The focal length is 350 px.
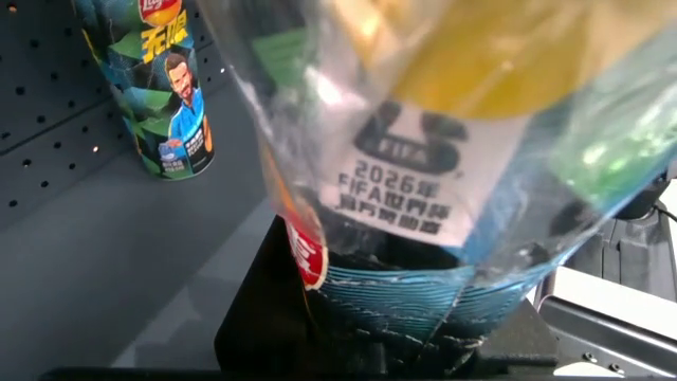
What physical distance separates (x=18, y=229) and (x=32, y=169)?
47 millimetres

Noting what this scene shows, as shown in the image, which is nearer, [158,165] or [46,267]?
[46,267]

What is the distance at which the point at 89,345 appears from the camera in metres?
0.217

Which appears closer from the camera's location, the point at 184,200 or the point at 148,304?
the point at 148,304

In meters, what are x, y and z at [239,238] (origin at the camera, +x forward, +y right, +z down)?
(0.286, -0.081, 0.035)

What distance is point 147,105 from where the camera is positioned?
260mm

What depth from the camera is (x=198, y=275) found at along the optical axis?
25.8 centimetres

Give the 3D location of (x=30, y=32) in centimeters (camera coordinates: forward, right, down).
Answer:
(23.7, -21.3, -11.3)

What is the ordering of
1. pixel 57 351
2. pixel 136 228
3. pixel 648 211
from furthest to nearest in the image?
pixel 648 211
pixel 136 228
pixel 57 351

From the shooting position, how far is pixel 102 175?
1.013 ft

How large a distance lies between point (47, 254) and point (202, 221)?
4.34 inches

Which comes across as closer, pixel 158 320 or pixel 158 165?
pixel 158 320

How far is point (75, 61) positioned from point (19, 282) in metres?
0.169

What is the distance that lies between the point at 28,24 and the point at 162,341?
0.233m

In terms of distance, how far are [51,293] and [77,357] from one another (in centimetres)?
5.3

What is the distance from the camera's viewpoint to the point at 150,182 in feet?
1.034

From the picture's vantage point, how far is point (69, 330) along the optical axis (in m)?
0.221

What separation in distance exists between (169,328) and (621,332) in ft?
1.636

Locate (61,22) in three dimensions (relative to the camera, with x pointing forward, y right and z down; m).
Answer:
(0.250, -0.202, -0.127)

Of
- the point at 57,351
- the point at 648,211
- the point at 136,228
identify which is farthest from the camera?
the point at 648,211

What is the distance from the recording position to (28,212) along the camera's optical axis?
0.280 m

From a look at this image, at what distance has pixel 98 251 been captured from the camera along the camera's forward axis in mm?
261

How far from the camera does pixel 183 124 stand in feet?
0.951
